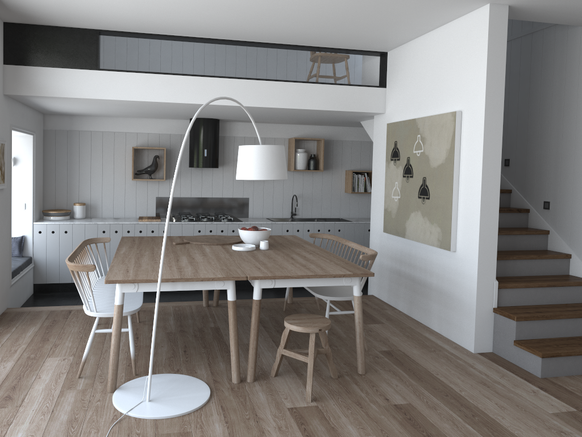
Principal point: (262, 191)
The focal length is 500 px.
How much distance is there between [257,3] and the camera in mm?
4157

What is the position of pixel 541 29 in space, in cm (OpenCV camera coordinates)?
(282, -163, 507)

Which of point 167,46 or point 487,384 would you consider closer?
point 487,384

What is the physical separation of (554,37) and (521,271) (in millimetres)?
2311

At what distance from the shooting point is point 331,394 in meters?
3.34

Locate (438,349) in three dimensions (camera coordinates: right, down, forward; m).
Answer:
(1.49, 1.33, 4.23)

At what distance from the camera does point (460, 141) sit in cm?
437

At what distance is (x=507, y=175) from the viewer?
5533mm

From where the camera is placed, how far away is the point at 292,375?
362 cm

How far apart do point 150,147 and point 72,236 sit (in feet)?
5.36

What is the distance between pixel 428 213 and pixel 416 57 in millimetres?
1609

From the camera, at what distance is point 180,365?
377cm

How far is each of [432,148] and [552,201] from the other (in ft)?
4.45

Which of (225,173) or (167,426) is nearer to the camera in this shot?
(167,426)

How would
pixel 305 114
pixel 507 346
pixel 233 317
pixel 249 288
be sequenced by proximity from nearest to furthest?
pixel 233 317 → pixel 507 346 → pixel 305 114 → pixel 249 288

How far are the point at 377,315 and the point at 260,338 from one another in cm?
143

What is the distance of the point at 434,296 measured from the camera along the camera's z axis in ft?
15.5

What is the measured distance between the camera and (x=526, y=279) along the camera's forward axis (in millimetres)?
4425

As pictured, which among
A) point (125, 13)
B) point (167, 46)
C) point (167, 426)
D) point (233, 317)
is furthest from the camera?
point (167, 46)

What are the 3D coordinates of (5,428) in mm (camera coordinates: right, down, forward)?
(-1436, 1326, 2818)

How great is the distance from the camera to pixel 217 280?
3376 millimetres

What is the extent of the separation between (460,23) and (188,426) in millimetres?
3854

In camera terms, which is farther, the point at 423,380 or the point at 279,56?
the point at 279,56
